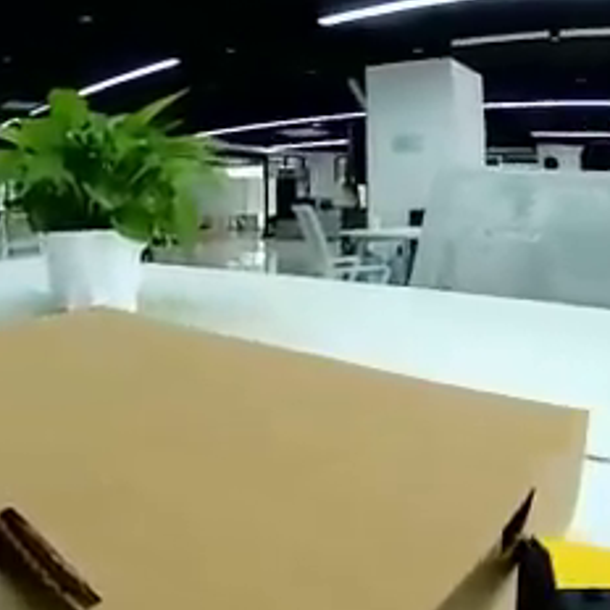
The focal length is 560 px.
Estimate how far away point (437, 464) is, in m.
0.13
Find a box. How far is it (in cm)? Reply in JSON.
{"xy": [248, 540], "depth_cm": 10.5}
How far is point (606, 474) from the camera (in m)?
0.28
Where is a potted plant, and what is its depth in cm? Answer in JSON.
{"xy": [109, 185], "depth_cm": 73.5}
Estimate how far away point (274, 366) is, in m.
0.21
